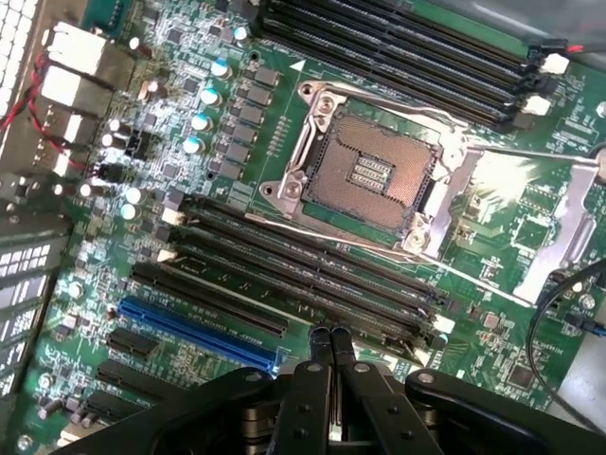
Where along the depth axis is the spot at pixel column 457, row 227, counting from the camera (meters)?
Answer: 0.197
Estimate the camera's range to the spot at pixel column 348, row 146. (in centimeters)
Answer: 19.4
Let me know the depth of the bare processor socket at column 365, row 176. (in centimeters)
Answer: 19.6
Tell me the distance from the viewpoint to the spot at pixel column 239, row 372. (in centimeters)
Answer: 10.4
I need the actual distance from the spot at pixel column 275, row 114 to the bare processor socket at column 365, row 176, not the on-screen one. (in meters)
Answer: 0.058
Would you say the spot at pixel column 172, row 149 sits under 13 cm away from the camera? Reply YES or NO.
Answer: NO
